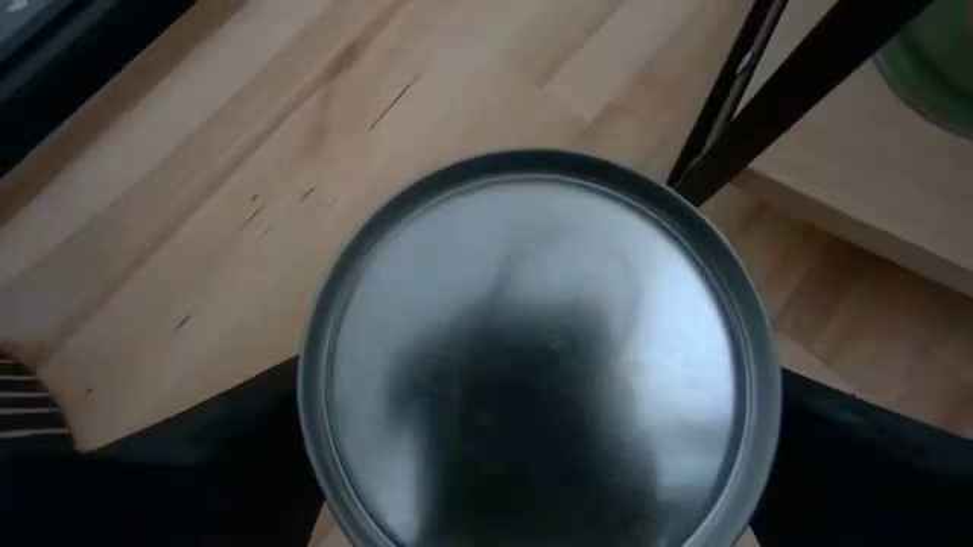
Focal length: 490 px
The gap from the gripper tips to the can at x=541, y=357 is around 4cm.
